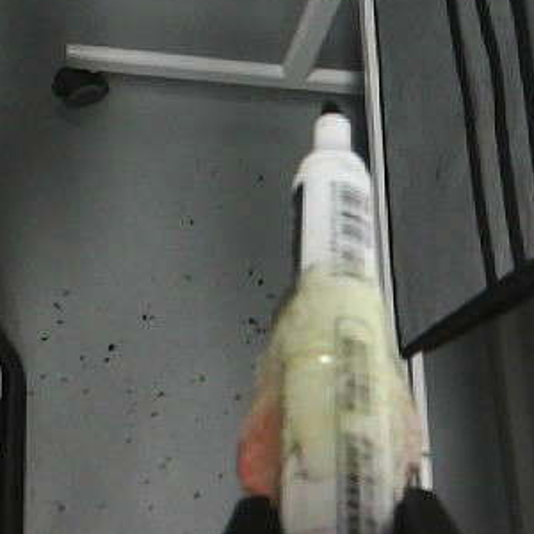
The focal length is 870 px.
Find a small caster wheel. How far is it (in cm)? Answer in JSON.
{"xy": [77, 86], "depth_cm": 110.4}
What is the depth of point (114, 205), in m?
1.10
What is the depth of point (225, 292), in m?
1.11
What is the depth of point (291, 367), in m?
0.12
